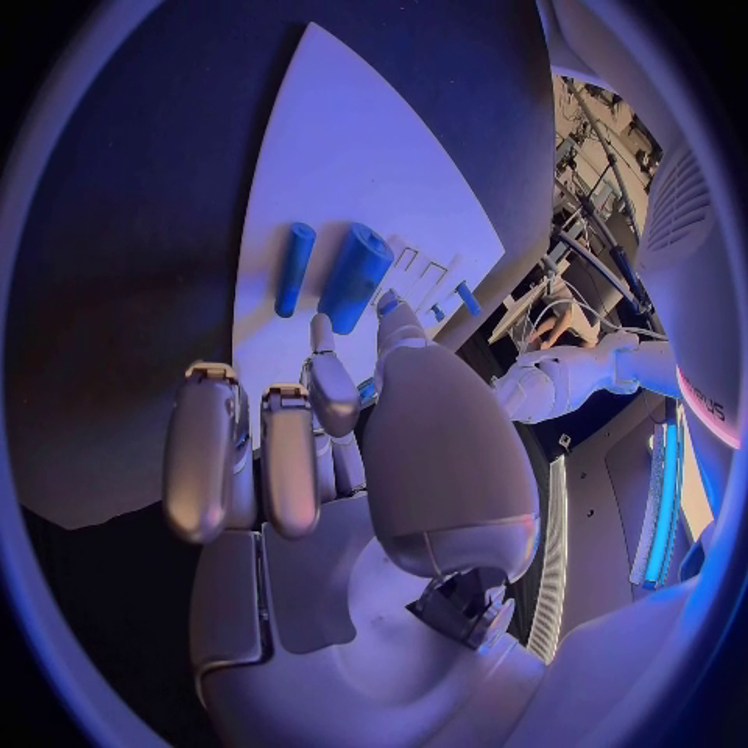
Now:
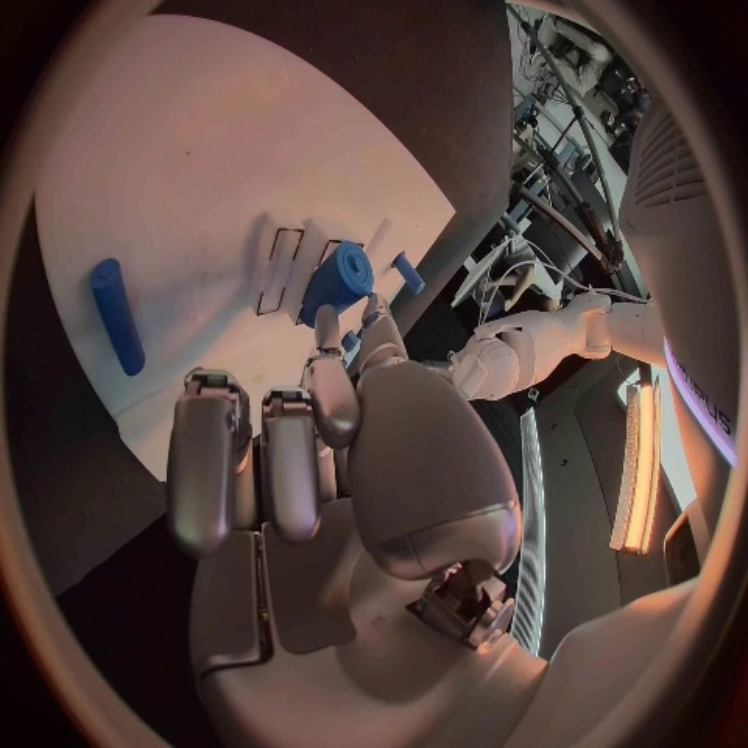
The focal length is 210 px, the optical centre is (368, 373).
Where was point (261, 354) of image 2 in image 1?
[351, 341]
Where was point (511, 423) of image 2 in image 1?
[540, 467]
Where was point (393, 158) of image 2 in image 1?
[470, 208]
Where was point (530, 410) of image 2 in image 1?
[561, 458]
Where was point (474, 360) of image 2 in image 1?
[515, 385]
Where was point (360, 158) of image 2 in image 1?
[452, 206]
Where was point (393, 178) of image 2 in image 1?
[467, 222]
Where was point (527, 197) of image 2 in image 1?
[565, 239]
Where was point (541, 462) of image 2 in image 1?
[568, 511]
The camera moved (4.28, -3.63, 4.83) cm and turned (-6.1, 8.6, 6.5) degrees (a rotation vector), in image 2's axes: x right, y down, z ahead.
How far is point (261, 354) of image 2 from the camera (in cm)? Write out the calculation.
Same point in image 1: (351, 341)
Lens distortion: too large to triangulate
Depth by eye ~ 18.6 cm
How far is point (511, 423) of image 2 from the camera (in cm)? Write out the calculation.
Same point in image 1: (540, 467)
Lens distortion: too large to triangulate
Depth by eye ~ 255.5 cm
